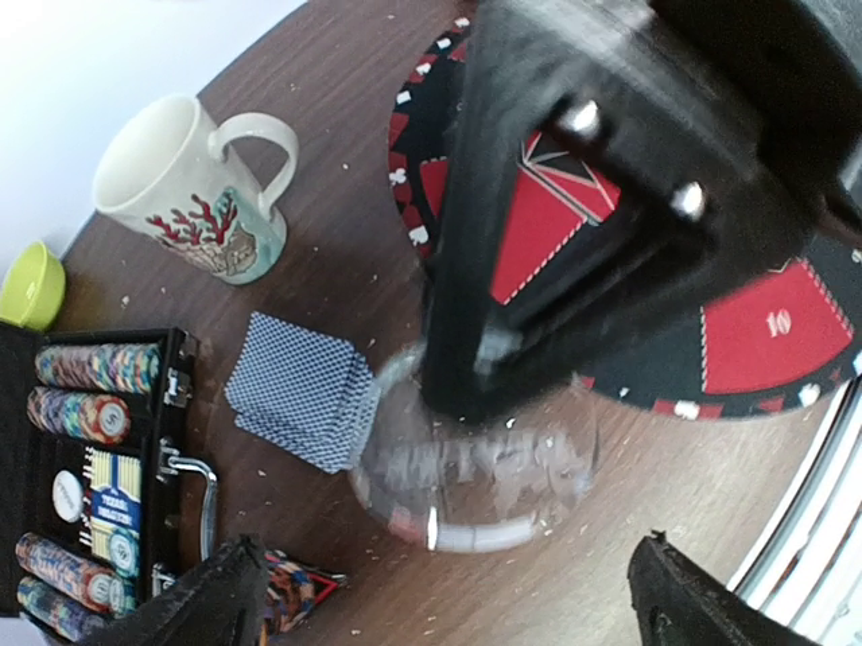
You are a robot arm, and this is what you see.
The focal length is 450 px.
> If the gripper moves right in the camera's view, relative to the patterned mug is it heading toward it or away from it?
away from it
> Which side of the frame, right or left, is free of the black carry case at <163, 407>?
right
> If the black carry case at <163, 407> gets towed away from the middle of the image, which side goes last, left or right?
right
